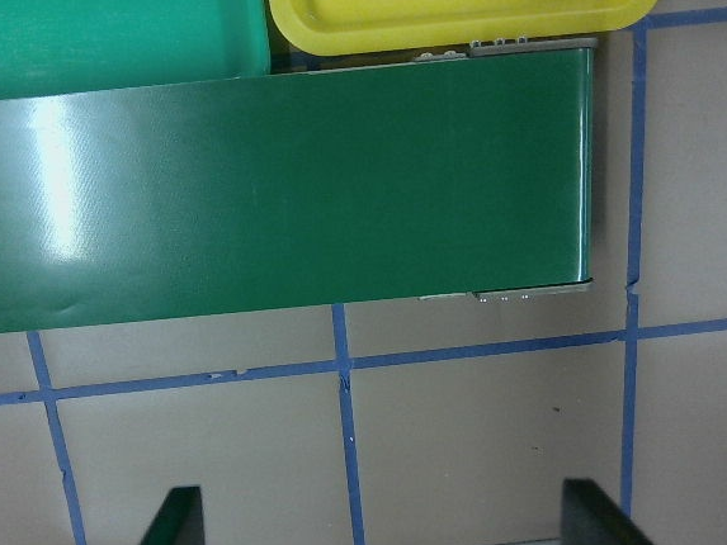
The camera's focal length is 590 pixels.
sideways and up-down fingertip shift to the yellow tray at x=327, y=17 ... Left 1.8 cm and up 21.6 cm.
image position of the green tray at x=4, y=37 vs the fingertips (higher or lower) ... Higher.
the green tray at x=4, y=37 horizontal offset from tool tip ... Left 24.7 cm.
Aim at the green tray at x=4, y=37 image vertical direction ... Up.
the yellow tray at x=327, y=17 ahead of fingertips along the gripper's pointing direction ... 28.0 cm.
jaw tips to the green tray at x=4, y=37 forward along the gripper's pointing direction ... 27.8 cm.
